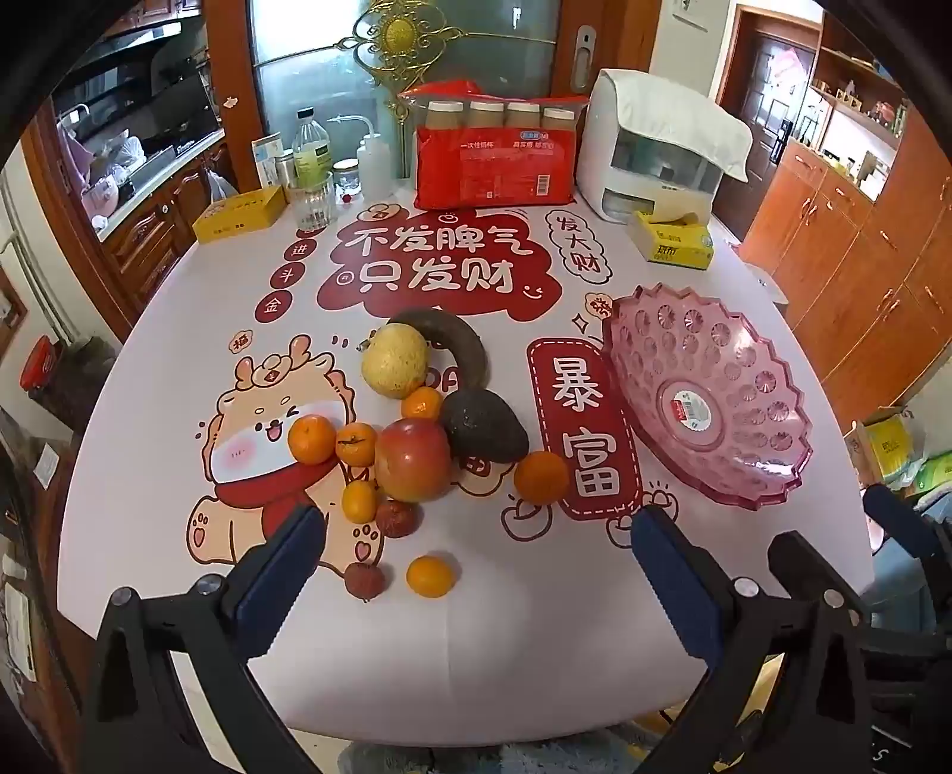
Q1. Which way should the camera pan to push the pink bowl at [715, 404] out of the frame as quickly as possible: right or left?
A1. left

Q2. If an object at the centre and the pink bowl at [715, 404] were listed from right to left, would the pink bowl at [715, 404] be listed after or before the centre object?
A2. before

